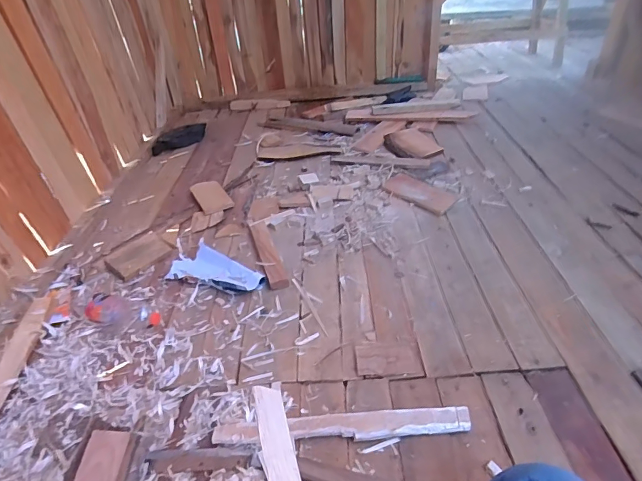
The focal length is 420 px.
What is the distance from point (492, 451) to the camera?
70.7 cm

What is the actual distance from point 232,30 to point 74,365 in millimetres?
1760

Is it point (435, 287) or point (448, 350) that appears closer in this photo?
point (448, 350)

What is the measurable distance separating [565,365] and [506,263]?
311mm

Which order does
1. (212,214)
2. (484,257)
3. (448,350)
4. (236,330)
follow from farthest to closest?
(212,214) > (484,257) > (236,330) > (448,350)

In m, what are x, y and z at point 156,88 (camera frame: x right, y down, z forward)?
(-0.777, -0.722, 2.001)

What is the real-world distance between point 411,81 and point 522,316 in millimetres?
1560

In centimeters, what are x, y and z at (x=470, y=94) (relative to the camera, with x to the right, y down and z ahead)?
(74.5, -72.9, 207.5)

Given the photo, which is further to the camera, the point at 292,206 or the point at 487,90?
the point at 487,90

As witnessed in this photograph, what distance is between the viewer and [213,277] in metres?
1.08

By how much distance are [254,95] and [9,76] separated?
1.27m

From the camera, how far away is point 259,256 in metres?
1.17

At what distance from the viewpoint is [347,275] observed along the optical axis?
1082mm

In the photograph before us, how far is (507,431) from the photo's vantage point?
0.72 meters

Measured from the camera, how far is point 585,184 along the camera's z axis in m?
1.32

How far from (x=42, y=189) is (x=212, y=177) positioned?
54.7 centimetres

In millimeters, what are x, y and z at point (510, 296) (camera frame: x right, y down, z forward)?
(448, 131, 989)

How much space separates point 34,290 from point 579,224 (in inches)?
58.17

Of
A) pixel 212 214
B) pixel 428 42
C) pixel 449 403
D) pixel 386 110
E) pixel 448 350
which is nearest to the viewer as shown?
pixel 449 403

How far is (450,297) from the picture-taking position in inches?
39.30

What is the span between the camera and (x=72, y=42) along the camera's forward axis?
1.39 meters

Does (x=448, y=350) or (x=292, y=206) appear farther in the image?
(x=292, y=206)

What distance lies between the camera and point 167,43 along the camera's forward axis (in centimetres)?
207.9
